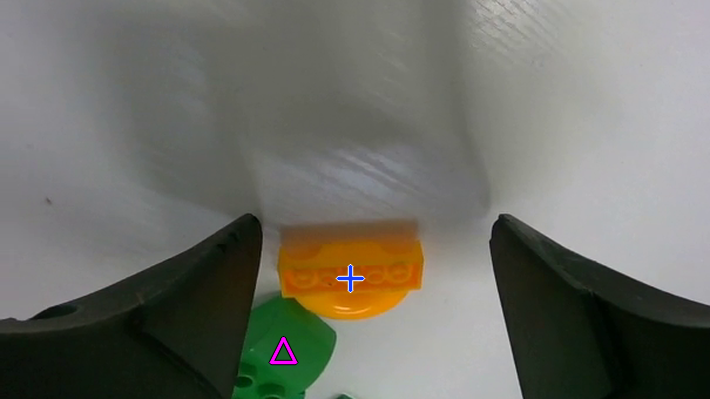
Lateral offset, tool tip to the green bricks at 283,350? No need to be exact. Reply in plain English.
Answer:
3 cm to the left, roughly.
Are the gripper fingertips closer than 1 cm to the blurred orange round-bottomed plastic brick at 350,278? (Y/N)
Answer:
N
